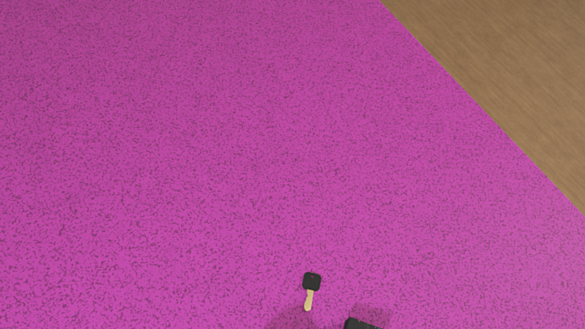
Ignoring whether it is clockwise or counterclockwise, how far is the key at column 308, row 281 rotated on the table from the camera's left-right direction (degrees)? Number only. 79
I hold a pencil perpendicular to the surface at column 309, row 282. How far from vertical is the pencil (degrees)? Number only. 0
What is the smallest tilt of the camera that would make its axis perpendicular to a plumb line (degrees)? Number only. 55
